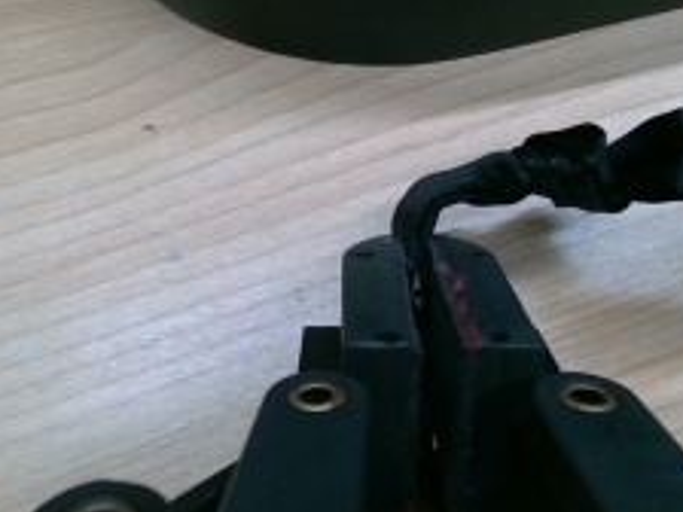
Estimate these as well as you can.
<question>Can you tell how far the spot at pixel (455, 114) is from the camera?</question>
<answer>136 millimeters</answer>
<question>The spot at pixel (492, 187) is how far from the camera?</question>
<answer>98 millimeters</answer>
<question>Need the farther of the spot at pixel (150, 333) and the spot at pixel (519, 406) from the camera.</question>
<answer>the spot at pixel (150, 333)</answer>
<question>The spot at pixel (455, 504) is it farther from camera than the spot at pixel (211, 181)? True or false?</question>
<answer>false</answer>
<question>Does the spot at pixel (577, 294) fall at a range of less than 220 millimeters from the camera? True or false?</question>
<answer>true</answer>
